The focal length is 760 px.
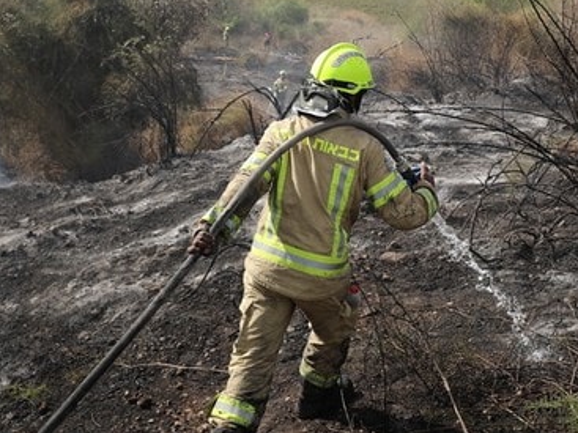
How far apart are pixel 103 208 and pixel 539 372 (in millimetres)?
6793

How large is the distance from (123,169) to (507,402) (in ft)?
40.4

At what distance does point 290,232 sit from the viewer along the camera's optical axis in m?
3.67

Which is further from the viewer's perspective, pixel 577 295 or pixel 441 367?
pixel 577 295

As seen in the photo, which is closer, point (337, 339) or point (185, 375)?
point (337, 339)

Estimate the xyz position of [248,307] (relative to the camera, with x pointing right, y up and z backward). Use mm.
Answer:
(-200, -421, -3732)

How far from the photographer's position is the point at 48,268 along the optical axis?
24.9ft

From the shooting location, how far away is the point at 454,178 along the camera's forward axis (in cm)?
872

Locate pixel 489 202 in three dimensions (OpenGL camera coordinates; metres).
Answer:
(1.93, 0.16, -7.46)

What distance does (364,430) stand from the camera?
411 cm

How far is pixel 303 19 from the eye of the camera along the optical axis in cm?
3690

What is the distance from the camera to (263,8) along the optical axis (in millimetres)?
36007

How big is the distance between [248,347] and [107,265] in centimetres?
410

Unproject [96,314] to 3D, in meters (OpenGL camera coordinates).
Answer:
(-1.56, -0.76, -6.26)

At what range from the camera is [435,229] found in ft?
22.9

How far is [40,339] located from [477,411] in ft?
11.0

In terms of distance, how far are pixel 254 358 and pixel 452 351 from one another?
1481 mm

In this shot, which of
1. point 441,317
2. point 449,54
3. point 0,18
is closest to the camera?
point 441,317

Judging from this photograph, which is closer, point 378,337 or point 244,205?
point 244,205

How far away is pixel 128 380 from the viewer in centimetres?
496

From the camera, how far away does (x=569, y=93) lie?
19.9 ft

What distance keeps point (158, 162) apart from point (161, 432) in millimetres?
9361

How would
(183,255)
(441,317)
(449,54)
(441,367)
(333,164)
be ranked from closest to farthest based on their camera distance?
(333,164), (441,367), (441,317), (183,255), (449,54)
